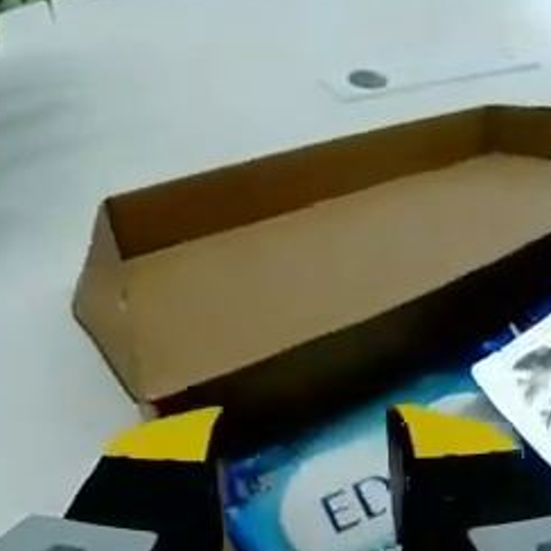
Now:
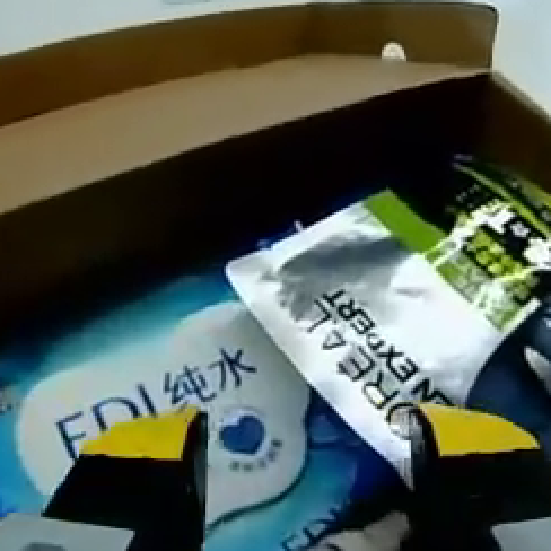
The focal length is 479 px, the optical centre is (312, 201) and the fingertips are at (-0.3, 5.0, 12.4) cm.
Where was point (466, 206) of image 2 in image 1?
out of view
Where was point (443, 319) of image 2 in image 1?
out of view
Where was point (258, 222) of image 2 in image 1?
[480, 325]
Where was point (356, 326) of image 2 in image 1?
out of view
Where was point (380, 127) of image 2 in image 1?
out of view
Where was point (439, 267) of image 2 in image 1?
out of view
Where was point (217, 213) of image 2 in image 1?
[446, 320]
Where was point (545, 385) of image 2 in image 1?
out of view
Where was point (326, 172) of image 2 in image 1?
[532, 281]
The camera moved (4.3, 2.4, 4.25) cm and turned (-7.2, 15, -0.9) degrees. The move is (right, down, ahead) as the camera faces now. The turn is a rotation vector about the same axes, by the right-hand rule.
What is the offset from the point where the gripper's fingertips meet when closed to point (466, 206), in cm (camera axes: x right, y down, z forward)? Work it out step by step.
Match in image 1: out of view, so can't triangulate
Depth by eye ≈ 19.9 cm
Right of the camera ≈ 6.6 cm
Down from the camera ≈ 0.2 cm
From the fingertips = (right, down, depth) - fingertips = (6.6, 0.2, 19.9) - (-0.3, 5.0, 12.4) = (6.9, -4.8, 7.5) cm
Between the fingers? no
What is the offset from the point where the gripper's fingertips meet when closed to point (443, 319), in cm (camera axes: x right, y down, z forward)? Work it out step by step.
Match in image 1: out of view, so can't triangulate
Depth by eye ≈ 15.3 cm
Right of the camera ≈ 4.4 cm
Down from the camera ≈ 4.0 cm
From the fingertips = (right, down, depth) - fingertips = (4.4, 4.0, 15.3) - (-0.3, 5.0, 12.4) = (4.7, -1.0, 2.9) cm
Between the fingers? no
